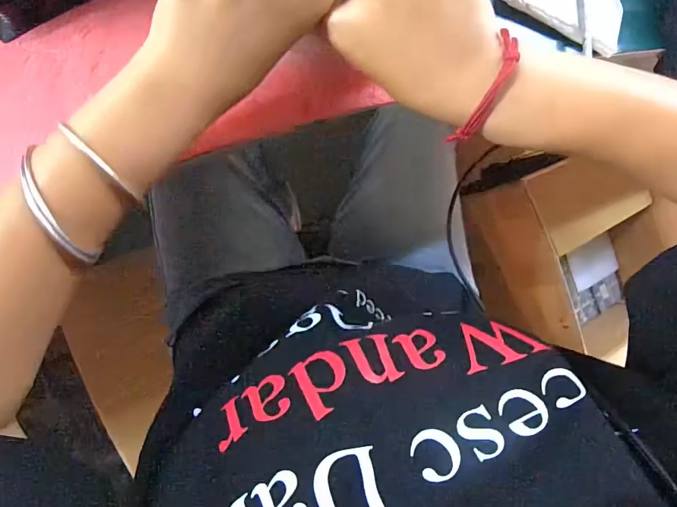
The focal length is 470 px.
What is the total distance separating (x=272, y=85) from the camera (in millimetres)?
252

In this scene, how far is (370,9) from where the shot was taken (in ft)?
0.60

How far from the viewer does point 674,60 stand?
31.5 cm

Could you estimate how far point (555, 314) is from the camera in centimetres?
83.9

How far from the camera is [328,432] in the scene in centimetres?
20.0

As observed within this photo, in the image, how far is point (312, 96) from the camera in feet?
0.85

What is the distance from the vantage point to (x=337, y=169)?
0.64 metres

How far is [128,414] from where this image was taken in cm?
27.1

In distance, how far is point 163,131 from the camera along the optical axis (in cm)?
18.4
